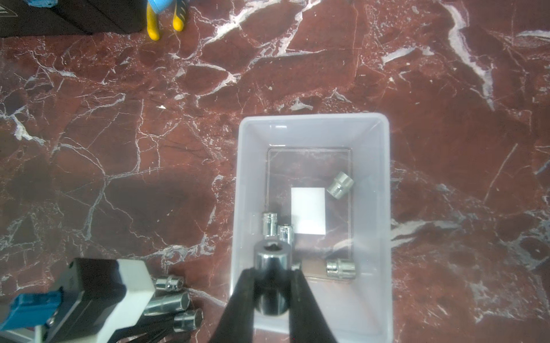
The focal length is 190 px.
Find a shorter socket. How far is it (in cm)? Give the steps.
Pixel: (341, 267)
Endpoints: (326, 269), (355, 269)
Size in pixels = 355 - 326 = 29 px
Actual size ≈ 2.7 cm
Depth = focal length × actual size / size in pixels = 190 × 2.7 / 29 = 17.7 cm
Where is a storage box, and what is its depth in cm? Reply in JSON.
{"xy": [295, 150], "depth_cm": 21.6}
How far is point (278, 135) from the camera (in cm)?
18.4
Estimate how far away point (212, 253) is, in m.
0.223
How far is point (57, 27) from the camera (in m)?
0.281
